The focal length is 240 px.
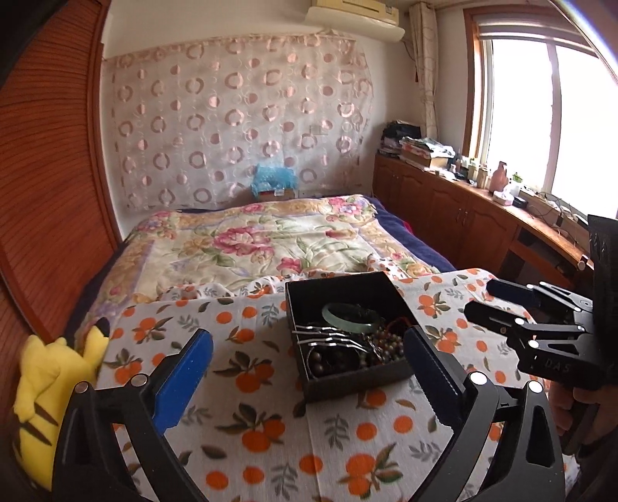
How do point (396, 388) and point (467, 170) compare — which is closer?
point (396, 388)

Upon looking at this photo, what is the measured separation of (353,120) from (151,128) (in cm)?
173.3

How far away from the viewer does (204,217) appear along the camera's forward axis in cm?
123.6

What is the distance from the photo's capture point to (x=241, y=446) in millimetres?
166

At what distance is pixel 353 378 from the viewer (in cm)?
18.8

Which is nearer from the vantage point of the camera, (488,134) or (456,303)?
(456,303)

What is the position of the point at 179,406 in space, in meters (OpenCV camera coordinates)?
(-0.050, 0.055, 0.070)

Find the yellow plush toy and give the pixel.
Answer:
(46, 390)

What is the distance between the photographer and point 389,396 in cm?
21.4

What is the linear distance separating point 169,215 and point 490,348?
1449mm

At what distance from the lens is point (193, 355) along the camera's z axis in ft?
0.293

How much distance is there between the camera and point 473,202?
1169mm

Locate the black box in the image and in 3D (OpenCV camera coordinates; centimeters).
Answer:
(350,380), at (3.7, 10.5, 19.1)

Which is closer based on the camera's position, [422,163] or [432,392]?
[432,392]

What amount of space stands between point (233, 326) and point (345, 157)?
2045 mm

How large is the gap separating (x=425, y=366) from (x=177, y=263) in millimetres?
996

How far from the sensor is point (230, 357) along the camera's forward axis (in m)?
0.249

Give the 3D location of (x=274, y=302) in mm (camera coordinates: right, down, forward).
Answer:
(-47, 55, 323)

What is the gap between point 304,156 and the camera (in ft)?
6.358
